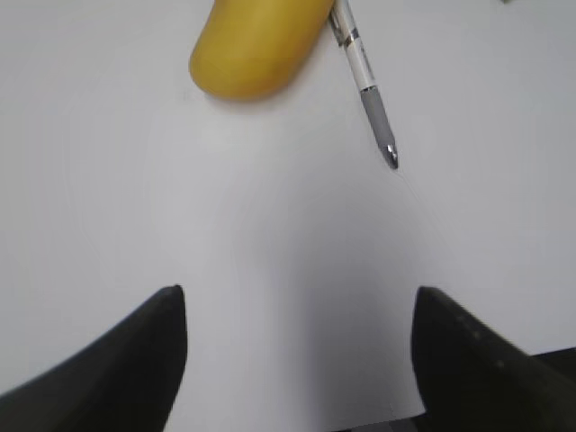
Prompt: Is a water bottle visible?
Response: Nope

